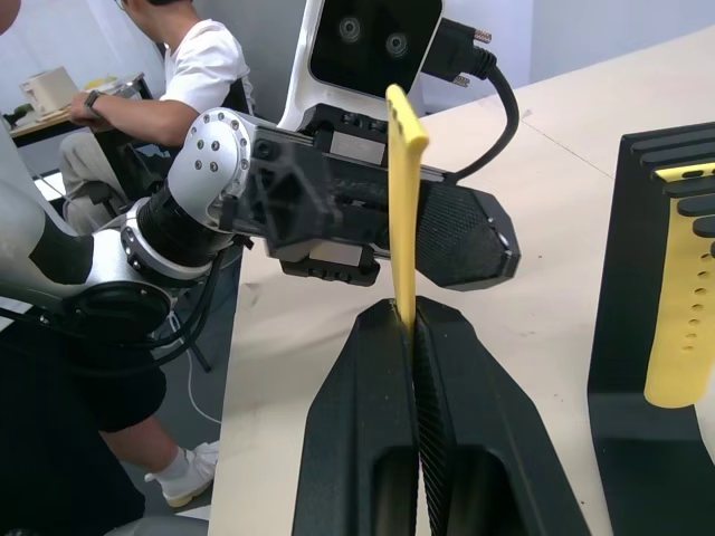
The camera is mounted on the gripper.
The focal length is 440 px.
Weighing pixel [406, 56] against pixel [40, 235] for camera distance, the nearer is pixel [406, 56].
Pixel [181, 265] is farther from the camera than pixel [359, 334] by 9 inches.
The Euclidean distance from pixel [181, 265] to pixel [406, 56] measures 8 inches.
